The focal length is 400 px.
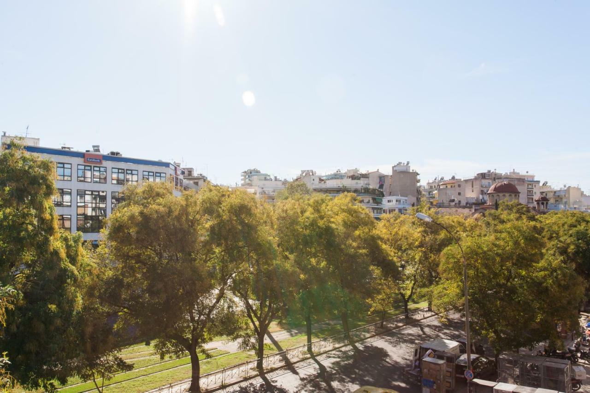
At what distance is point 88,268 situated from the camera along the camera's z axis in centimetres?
1588

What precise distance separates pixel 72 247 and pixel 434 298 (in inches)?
766

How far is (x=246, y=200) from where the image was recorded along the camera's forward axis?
62.0 ft

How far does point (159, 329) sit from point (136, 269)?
109 inches

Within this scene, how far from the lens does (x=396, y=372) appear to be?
22.4 metres

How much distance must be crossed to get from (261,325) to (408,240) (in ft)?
59.5

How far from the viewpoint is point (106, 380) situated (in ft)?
67.5

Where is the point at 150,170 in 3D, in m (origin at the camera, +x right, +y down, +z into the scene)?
(-18.47, -3.31, 50.97)

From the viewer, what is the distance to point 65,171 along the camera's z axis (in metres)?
43.2

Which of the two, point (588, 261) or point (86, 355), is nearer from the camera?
point (86, 355)

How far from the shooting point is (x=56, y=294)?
12914 millimetres

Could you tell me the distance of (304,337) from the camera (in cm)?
2970

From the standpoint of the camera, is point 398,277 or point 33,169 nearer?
point 33,169

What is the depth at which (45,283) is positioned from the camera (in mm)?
12805

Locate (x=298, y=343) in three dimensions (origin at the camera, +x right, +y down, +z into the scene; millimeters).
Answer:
(277, 10398, 28109)

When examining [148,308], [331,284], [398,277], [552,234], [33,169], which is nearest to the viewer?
[33,169]

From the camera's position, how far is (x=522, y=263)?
20672mm

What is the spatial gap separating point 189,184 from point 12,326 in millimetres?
66448

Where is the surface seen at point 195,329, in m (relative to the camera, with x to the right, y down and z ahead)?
(-4.49, 6.01, 17.98)

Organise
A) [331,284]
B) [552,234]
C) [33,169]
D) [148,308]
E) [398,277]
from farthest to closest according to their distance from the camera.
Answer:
[552,234], [398,277], [331,284], [148,308], [33,169]

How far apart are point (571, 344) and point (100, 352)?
2880 centimetres

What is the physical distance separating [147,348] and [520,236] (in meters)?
24.6

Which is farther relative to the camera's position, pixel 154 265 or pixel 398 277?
pixel 398 277
